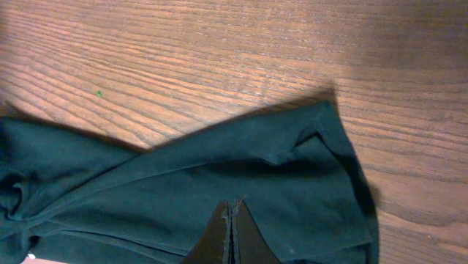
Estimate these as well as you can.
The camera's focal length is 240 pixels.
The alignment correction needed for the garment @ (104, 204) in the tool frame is 154 mm to the left and 127 mm down.
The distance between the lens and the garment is 284 mm.
